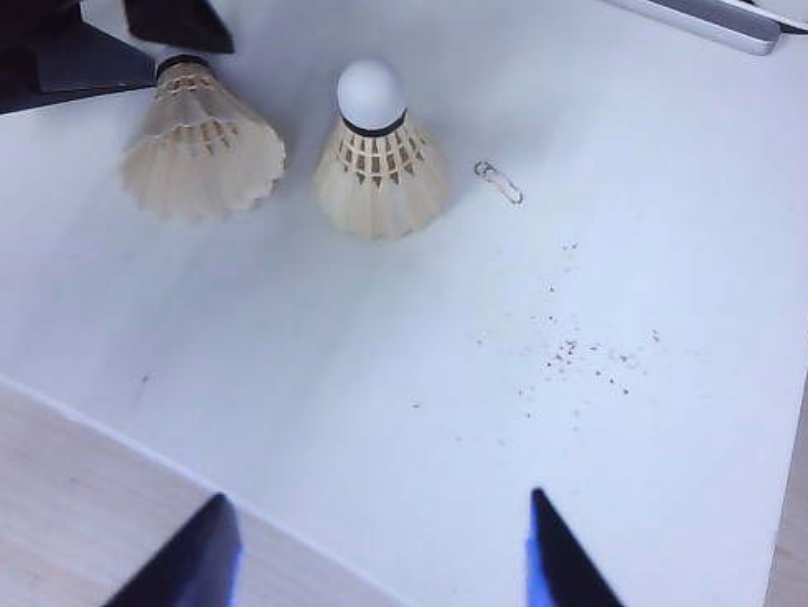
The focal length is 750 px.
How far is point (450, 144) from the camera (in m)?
0.363
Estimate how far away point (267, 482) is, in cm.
29.4
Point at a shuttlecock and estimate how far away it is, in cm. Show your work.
Location: (205, 157)
Opposite edges: (140, 205), (240, 102)
Apparent size = √((240 - 140)² + (205 - 102)²) = 144 px
Real size ≈ 6.4 cm
Depth = focal length · real size / apparent size = 750 · 6.4 / 144 = 33.3 cm
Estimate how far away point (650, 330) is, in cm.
32.6
